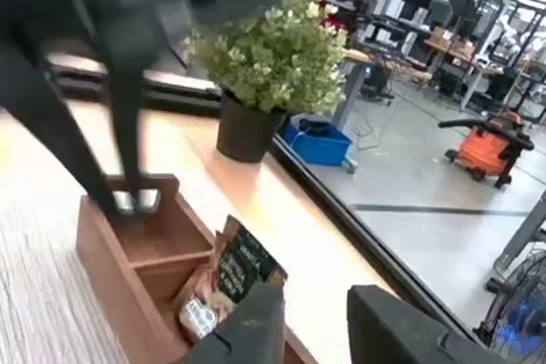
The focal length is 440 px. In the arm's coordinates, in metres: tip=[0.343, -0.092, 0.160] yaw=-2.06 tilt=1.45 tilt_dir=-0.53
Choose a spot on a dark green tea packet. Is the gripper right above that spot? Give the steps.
Dark green tea packet: pixel (245, 265)
Spot straight below the gripper: below the picture
Gap right in the picture ≈ -0.002 m
Gap up in the picture ≈ 0.137 m
Picture right, in the arm's axes = (cos(yaw), sin(yaw)) = (cos(-2.06), sin(-2.06)) = (-0.470, -0.883)
Picture up, in the arm's axes = (-sin(yaw), cos(yaw)) = (0.883, -0.470)
Move = gap right × picture right + gap up × picture up = -0.002 × (-0.470, -0.883) + 0.137 × (0.883, -0.470) = (0.122, -0.063) m
Target = tip + move = (0.343, -0.092) + (0.122, -0.063) = (0.465, -0.155) m
Length of the move = √(0.122² + (-0.063)²) = 0.137 m
Lined up (within 0.02 m)? 0.137 ≥ 0.02, so no
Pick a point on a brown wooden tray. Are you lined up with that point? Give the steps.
Brown wooden tray: pixel (130, 291)
Spot straight below the gripper: below the picture
Gap right in the picture ≈ -0.063 m
Gap up in the picture ≈ 0.119 m
Picture right, in the arm's axes = (cos(yaw), sin(yaw)) = (cos(-2.06), sin(-2.06)) = (-0.470, -0.883)
Picture up, in the arm's axes = (-sin(yaw), cos(yaw)) = (0.883, -0.470)
Move = gap right × picture right + gap up × picture up = -0.063 × (-0.470, -0.883) + 0.119 × (0.883, -0.470) = (0.135, 0.000) m
Target = tip + move = (0.343, -0.092) + (0.135, 0.000) = (0.478, -0.092) m
Length of the move = √(0.135² + 0.000²) = 0.135 m
Lined up (within 0.02 m)? 0.135 ≥ 0.02, so no
